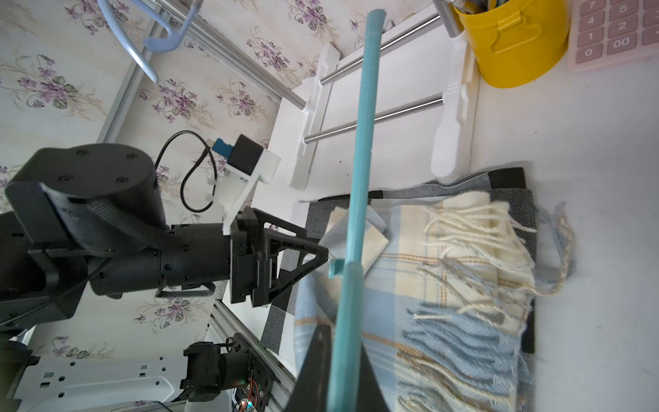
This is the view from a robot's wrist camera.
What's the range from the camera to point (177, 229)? 8.8 in
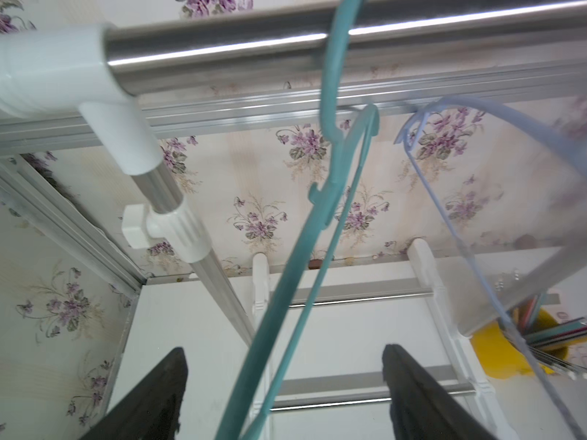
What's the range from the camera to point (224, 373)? 18.3 in
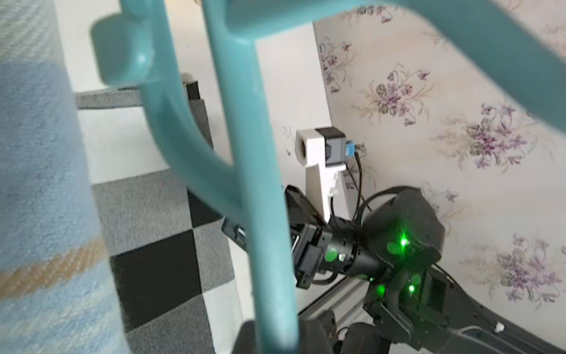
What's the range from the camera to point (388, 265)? 19.7 in
